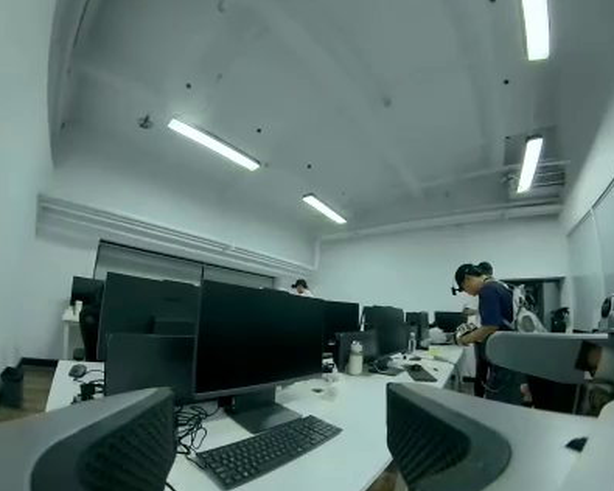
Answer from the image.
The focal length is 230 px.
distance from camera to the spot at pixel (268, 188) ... 429 cm.
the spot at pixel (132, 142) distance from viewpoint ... 287 cm.
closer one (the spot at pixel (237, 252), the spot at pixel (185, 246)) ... The spot at pixel (185, 246).
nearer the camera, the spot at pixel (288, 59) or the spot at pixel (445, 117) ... The spot at pixel (288, 59).
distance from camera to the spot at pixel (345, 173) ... 392 cm.
